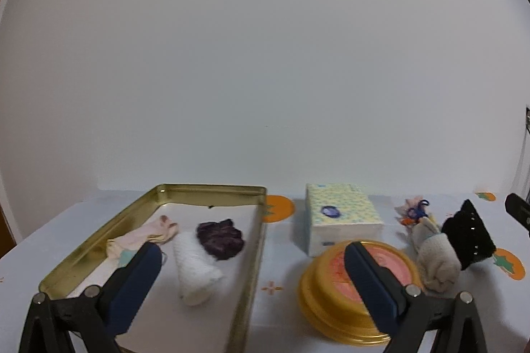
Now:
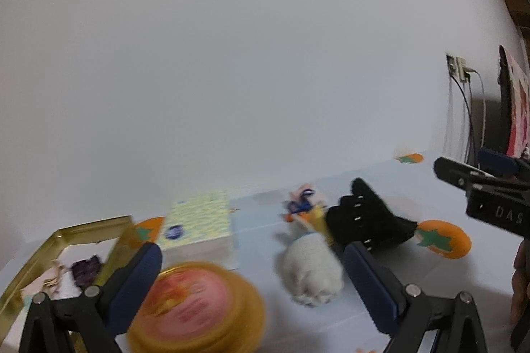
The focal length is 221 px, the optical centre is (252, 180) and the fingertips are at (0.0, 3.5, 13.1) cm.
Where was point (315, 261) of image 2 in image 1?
[447, 255]
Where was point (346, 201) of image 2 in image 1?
[462, 215]
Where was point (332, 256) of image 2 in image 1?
[455, 254]
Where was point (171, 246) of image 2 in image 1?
[334, 223]
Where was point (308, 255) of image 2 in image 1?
[441, 249]
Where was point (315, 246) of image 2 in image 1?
[446, 244]
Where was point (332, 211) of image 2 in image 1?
[449, 221]
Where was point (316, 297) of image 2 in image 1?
[441, 284]
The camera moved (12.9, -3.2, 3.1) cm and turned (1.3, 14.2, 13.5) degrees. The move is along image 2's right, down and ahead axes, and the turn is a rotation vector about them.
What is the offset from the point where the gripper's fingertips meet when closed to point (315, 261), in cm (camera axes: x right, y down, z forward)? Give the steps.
Match in image 1: (447, 255)
Lens distortion: too large to triangulate
Estimated depth ≈ 17.9 cm
Right of the camera ≈ 5.5 cm
Down from the camera ≈ 7.1 cm
From the fingertips = (right, down, depth) - fingertips = (5.5, 7.1, 17.9) - (0.0, 3.5, 13.1) = (5.5, 3.6, 4.8) cm
Between the fingers? no
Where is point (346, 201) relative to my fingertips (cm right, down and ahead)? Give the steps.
Match in image 1: (462, 215)
Lens distortion: too large to triangulate
Estimated depth ≈ 21.4 cm
Right of the camera ≈ 9.7 cm
Down from the camera ≈ 2.2 cm
From the fingertips = (right, down, depth) - fingertips = (9.7, 2.2, 21.4) - (0.0, 3.5, 13.1) = (9.7, -1.3, 8.3) cm
Between the fingers? no
